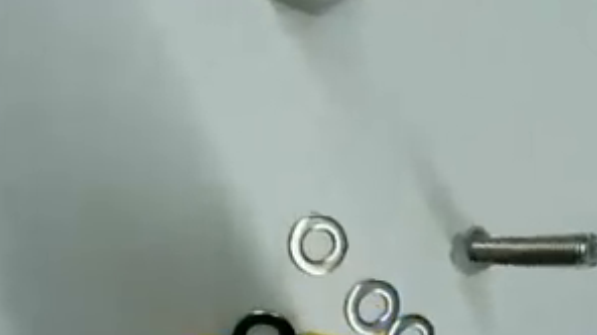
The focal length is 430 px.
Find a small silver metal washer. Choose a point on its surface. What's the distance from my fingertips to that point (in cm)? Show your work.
Where the fingertips would meet: pixel (281, 326), depth: about 12.8 cm
Small silver metal washer: pixel (315, 227), depth: about 13.7 cm
Ahead = object depth - fingertip depth = 13.7 - 12.8 = 0.9 cm
Right of the fingertips: about 1.1 cm
Down from the fingertips: about -3.1 cm
Total distance = sqrt(ahead^2 + right^2 + down^2) = sqrt(0.9^2 + 1.1^2 + (-3.1)^2) = 3.4 cm
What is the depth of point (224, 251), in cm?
13.3
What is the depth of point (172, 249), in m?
0.131
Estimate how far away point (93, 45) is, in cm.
14.1
